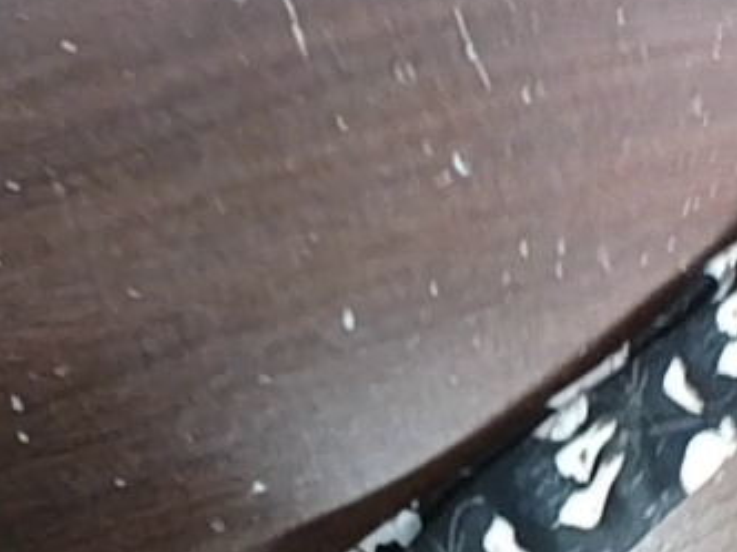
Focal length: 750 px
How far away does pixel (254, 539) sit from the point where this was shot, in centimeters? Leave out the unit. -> 12.6
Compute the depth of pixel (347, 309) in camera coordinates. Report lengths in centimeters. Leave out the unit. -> 13.8
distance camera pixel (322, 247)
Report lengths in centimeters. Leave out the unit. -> 13.8
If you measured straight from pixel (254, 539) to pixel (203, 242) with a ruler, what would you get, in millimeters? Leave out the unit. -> 54
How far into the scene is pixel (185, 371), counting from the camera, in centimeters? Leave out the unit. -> 12.7
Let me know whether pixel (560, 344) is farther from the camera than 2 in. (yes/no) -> Yes
